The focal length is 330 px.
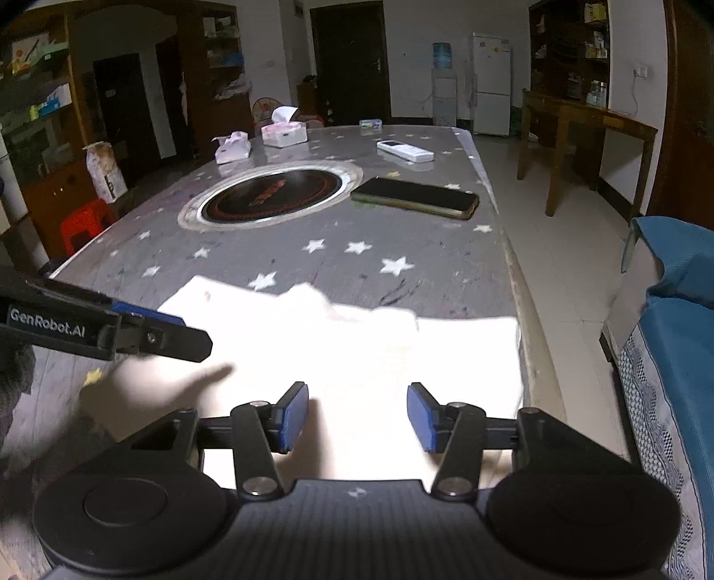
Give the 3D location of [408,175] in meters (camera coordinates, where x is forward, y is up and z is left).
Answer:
(0.510, 0.220, -0.086)

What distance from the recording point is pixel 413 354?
192mm

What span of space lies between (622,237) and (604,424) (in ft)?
5.07

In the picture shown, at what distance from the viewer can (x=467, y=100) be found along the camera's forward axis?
3692 mm

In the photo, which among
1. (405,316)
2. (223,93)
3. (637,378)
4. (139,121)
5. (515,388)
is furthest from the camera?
(139,121)

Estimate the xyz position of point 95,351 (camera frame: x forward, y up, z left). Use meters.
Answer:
(0.097, -0.016, 0.100)

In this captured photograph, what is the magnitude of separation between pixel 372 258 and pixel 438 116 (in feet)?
15.11

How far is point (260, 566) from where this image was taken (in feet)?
0.12

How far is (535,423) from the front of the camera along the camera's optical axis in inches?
3.03

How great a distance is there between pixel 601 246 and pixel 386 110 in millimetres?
3726

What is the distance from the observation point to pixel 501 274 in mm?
284

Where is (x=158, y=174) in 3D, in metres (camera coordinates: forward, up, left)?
(3.708, 1.853, 2.734)

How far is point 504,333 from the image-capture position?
20.1 cm

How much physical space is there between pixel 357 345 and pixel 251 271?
0.17m

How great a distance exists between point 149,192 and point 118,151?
3.532ft

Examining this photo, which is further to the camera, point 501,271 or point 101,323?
point 501,271

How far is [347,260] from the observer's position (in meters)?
0.32

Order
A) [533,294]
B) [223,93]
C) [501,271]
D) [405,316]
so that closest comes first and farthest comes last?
[405,316] → [501,271] → [533,294] → [223,93]

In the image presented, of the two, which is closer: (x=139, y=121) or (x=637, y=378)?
(x=637, y=378)

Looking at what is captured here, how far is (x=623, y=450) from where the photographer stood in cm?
68.0

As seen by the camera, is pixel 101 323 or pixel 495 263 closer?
pixel 101 323

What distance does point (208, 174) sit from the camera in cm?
67.6

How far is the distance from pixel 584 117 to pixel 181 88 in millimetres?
4115
